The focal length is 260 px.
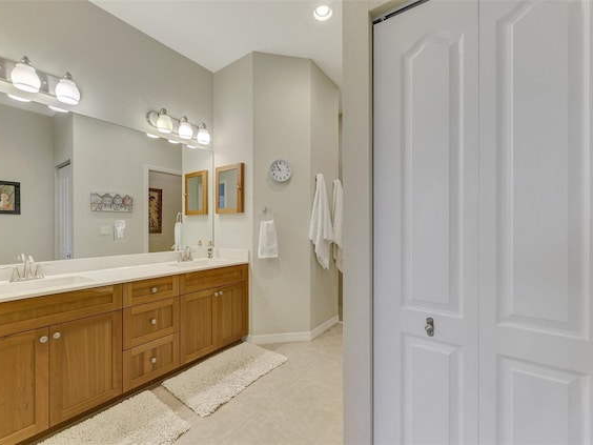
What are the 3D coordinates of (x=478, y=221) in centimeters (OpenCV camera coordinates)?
(62, 0, 92)

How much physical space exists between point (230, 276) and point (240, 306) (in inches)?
13.5

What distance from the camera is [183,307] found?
218 centimetres

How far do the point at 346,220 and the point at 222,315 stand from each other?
6.16 ft

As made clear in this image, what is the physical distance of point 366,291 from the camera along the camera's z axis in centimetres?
110

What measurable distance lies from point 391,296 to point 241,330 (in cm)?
205

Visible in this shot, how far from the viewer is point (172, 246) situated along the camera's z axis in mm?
2789

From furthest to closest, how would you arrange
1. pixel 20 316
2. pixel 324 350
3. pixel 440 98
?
pixel 324 350 > pixel 20 316 > pixel 440 98

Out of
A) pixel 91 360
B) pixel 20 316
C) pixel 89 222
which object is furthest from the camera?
pixel 89 222

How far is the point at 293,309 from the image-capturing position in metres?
2.85

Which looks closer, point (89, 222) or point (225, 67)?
point (89, 222)

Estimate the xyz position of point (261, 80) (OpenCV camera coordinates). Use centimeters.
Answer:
(-38, -150, 279)

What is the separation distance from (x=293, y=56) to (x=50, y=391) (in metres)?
3.34

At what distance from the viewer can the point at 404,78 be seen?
1.05 m

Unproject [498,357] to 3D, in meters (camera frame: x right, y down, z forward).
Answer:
(0.67, 0.45, 0.89)

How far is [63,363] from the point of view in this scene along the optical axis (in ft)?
4.90

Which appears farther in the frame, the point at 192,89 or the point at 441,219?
the point at 192,89

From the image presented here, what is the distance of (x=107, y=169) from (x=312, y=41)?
2237 mm

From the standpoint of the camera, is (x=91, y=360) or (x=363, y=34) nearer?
(x=363, y=34)

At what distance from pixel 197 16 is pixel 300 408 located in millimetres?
3166

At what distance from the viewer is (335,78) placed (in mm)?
3250

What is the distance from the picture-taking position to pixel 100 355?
1.66m

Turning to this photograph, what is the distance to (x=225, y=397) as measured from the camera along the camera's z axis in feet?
6.02
